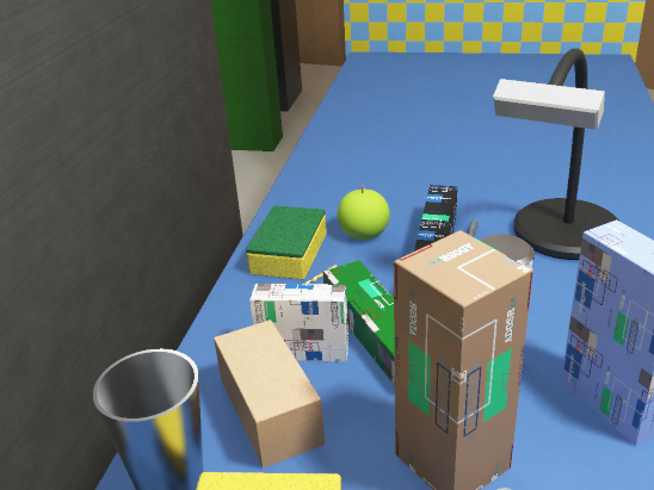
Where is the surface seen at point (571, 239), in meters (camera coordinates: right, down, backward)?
(0.287, -0.007, -0.844)

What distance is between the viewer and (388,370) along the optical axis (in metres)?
0.68

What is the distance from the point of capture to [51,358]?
1078mm

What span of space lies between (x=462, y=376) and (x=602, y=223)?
46.6 cm

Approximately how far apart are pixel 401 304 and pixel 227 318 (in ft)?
1.02

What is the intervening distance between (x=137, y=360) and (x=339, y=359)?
214 millimetres

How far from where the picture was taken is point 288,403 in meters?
0.59

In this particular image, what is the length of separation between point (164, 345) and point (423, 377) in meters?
1.03

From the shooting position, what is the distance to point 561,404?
25.46 inches

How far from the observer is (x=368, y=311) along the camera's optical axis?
71.7cm

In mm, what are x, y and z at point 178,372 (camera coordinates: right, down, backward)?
(-119, 102, -575)

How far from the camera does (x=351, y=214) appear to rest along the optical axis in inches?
34.19

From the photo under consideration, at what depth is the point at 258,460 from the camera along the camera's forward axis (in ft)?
2.01

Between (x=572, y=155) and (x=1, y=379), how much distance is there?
2.573ft

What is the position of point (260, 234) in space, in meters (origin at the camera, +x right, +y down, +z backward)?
(-0.079, -0.013, -0.857)

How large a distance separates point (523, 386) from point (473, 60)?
0.96 metres

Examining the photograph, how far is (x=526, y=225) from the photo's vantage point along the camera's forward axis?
875mm

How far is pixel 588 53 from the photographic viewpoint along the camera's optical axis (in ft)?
4.80
